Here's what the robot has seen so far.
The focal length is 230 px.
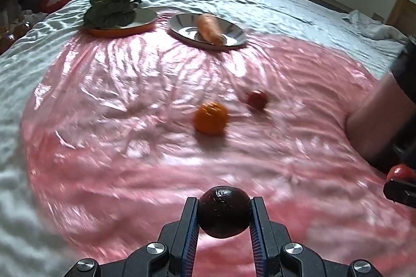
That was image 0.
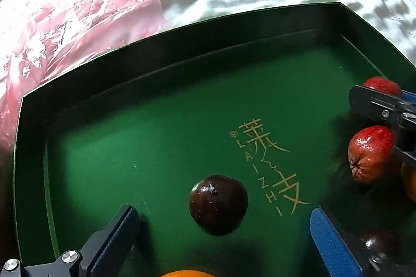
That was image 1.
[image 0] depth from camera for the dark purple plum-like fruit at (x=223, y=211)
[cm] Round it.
10
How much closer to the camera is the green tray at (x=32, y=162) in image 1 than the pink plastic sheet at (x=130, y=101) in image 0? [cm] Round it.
17
